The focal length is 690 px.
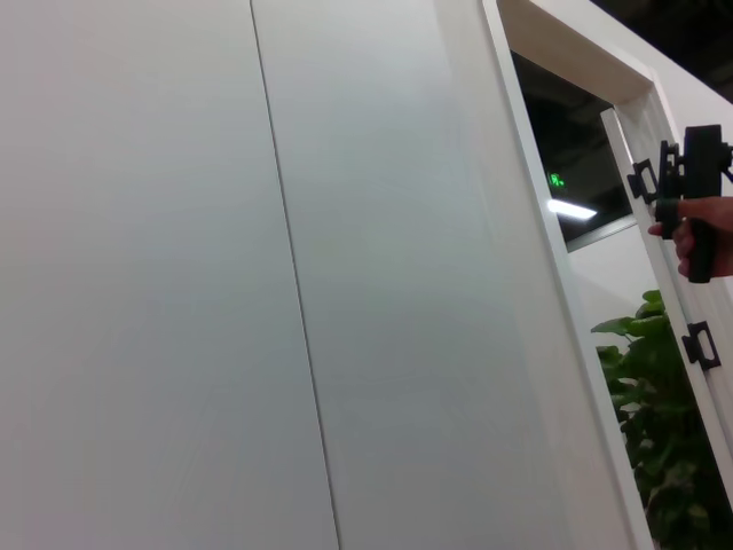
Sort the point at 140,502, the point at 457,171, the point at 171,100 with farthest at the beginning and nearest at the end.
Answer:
the point at 457,171, the point at 171,100, the point at 140,502

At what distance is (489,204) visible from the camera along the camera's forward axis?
4.109 ft

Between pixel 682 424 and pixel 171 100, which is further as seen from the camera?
pixel 682 424

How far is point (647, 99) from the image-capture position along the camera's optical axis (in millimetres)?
2487

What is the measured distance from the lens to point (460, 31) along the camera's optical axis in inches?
55.15

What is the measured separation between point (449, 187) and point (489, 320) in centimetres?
23.2

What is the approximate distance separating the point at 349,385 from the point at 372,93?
1.575ft

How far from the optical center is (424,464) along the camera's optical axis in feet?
2.884

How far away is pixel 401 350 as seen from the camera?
3.019 feet

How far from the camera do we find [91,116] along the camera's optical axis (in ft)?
2.230

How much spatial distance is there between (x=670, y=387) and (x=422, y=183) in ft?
9.656

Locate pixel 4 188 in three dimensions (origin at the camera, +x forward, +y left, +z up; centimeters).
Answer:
(59.3, 31.3, 7.5)

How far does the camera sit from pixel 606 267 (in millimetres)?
5983

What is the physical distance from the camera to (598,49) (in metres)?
2.118

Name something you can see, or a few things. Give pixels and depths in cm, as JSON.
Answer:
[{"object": "green plant", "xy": [663, 425], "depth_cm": 350.8}]

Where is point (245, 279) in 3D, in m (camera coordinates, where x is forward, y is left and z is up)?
(0.757, 0.140, -0.003)

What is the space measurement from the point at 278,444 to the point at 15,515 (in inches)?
10.27

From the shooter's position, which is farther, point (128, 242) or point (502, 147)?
point (502, 147)
